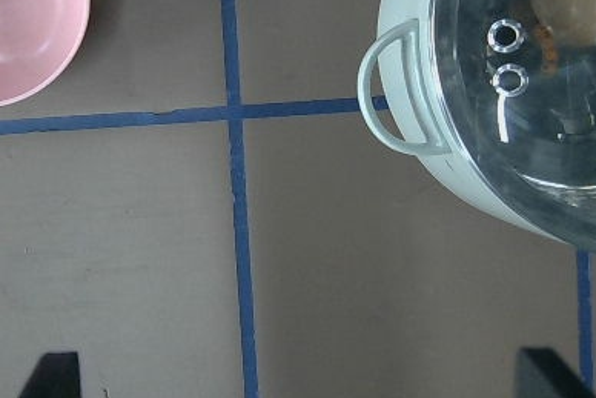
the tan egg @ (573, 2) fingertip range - 0.336 metres
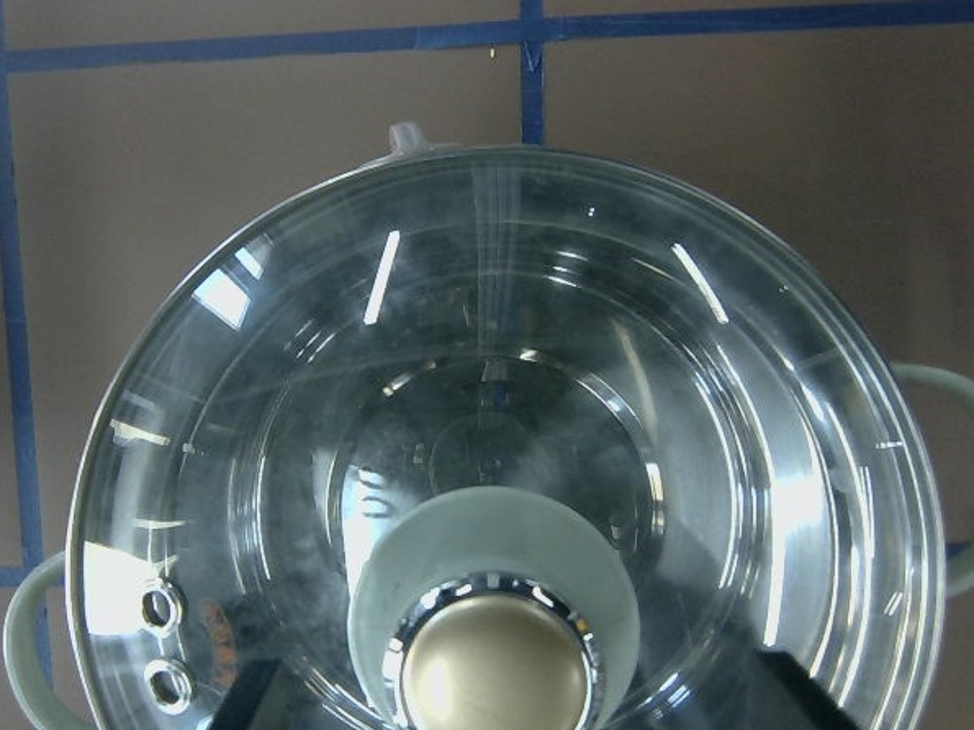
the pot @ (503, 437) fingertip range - 0.135 metres
